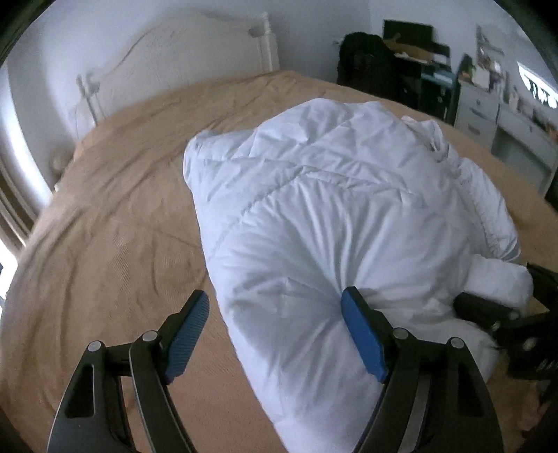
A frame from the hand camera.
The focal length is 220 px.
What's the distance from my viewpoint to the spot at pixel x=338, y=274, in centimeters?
11.4 centimeters
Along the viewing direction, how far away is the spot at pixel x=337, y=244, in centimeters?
12.1 centimeters
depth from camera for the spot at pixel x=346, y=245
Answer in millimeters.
120 millimeters
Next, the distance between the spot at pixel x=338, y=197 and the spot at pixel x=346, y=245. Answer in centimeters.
3.4 centimeters
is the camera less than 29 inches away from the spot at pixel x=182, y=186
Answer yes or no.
Yes
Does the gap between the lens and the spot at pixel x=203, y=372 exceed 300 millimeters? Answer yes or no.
No
